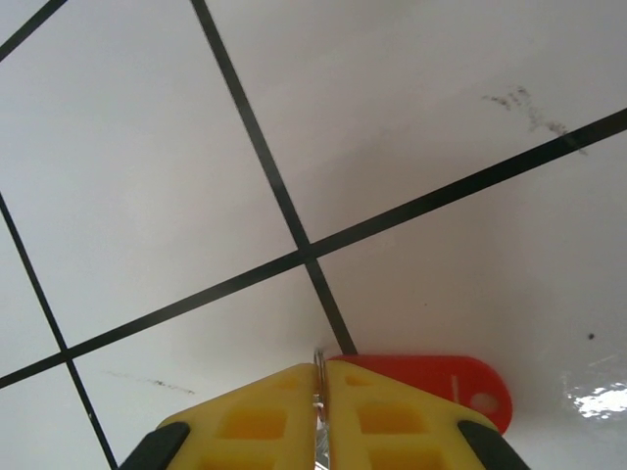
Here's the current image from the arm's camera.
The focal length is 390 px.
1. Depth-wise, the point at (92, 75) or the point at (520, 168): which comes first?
the point at (520, 168)
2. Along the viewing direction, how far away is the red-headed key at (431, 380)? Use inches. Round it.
4 inches
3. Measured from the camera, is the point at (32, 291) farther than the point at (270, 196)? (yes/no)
yes
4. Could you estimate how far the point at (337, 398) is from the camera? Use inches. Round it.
3 inches
